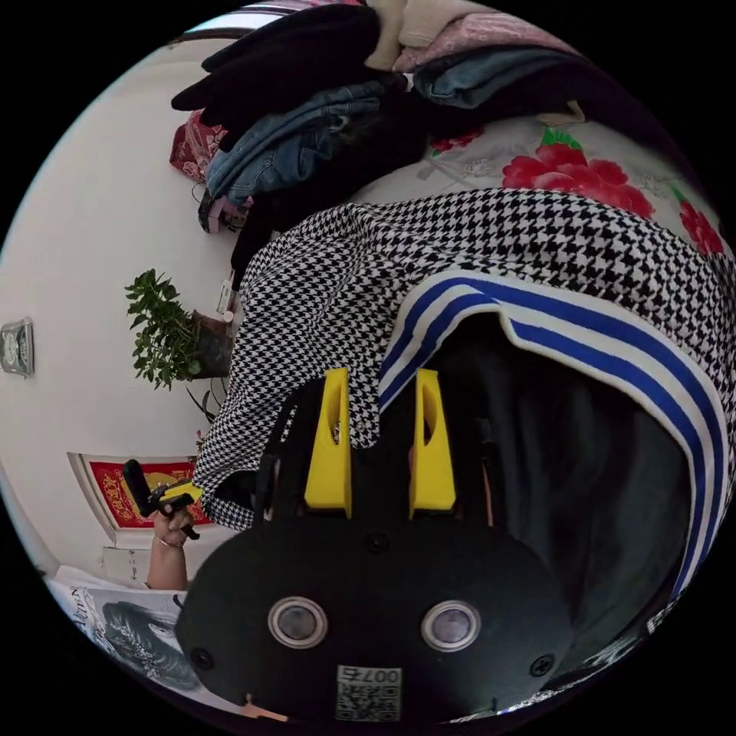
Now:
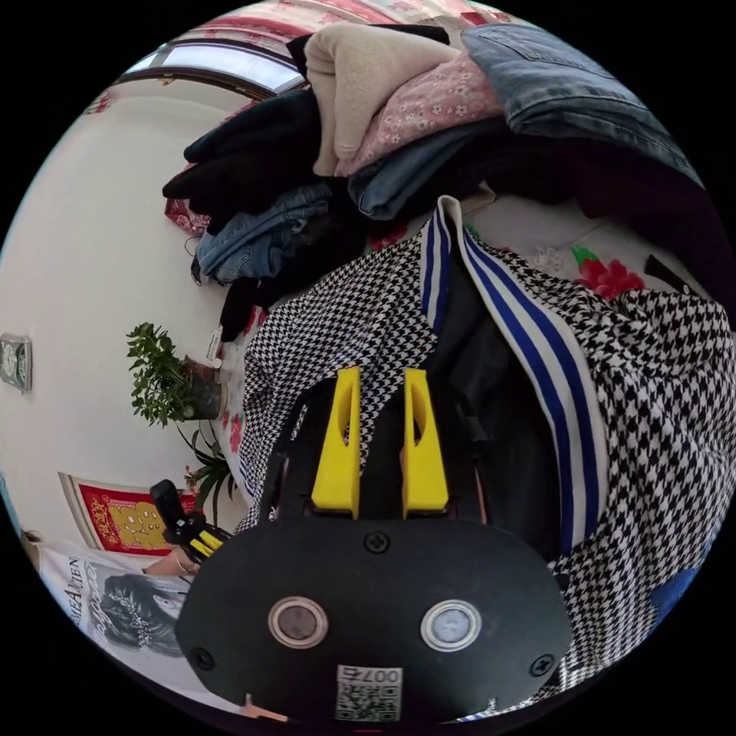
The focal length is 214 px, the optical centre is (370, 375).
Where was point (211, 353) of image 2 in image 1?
[222, 306]
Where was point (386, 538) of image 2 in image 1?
on the gripper
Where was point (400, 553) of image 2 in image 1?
on the gripper
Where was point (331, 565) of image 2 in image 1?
on the gripper
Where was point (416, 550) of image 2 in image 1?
on the gripper
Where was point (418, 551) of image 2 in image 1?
on the gripper
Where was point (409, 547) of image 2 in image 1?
on the gripper
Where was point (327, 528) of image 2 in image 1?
on the gripper
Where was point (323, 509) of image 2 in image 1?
on the gripper
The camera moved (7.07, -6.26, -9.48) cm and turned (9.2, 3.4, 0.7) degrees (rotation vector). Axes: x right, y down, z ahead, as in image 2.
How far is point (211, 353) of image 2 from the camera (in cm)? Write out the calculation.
Match in image 1: (222, 306)
Lens distortion: too large to triangulate
Estimated depth ≈ 92.0 cm
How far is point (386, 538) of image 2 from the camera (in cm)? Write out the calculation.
Match in image 1: it moves with the camera, so can't triangulate
Estimated depth ≈ 4.5 cm
